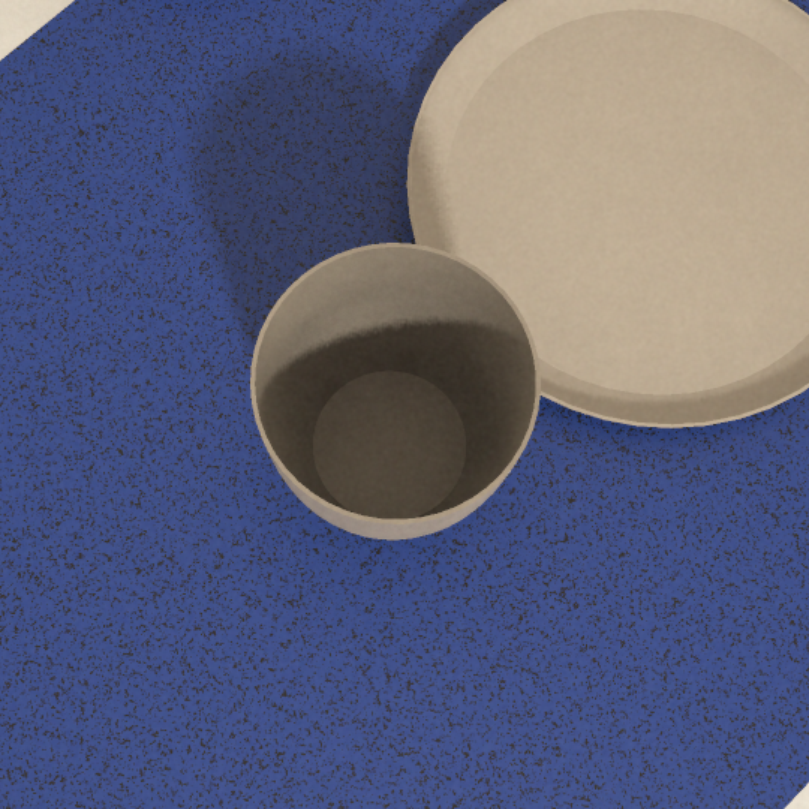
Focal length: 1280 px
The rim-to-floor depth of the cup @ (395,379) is 8.9 cm.
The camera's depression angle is 77°.
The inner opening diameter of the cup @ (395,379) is 7.7 cm.
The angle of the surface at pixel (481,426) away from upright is 16°.
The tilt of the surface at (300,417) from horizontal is 74°.
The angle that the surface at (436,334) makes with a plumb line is 11°.
